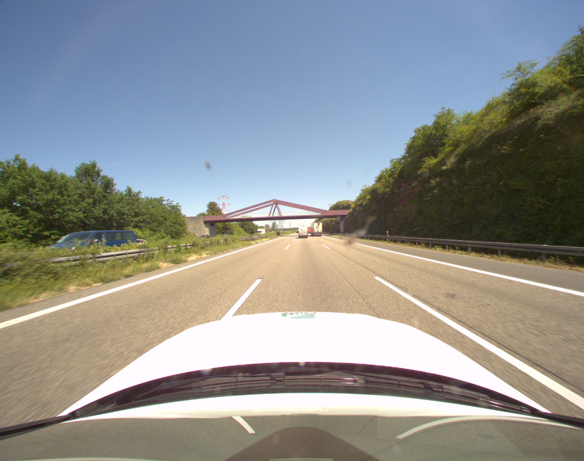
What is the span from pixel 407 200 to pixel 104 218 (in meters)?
43.4

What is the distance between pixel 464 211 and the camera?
17071 mm

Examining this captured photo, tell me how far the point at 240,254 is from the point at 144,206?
40.6m

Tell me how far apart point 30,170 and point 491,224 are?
47.9 metres

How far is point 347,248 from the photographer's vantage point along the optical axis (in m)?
18.0

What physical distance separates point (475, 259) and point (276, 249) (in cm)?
1313

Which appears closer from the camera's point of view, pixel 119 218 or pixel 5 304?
pixel 5 304

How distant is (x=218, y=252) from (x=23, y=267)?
10.6m

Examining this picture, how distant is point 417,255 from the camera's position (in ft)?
41.4

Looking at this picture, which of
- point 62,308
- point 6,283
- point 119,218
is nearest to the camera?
point 62,308

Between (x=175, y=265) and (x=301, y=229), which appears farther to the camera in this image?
(x=301, y=229)

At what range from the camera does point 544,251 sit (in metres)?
8.77

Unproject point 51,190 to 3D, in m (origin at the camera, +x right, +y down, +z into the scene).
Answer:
(-30.12, -4.67, 26.96)

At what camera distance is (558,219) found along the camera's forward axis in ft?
35.7

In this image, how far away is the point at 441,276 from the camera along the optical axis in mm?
7031

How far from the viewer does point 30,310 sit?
14.6 feet

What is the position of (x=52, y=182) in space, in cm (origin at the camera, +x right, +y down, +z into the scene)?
(-3006, -568, 2692)

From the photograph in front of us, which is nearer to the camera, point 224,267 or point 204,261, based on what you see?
point 224,267

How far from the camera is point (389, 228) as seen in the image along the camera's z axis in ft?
99.7

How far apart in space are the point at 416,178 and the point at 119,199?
4809cm

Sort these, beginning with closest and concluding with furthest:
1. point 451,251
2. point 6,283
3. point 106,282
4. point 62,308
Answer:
1. point 62,308
2. point 6,283
3. point 106,282
4. point 451,251

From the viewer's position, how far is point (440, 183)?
2115 cm

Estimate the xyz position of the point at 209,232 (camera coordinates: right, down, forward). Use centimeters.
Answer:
(-2729, 105, 6874)
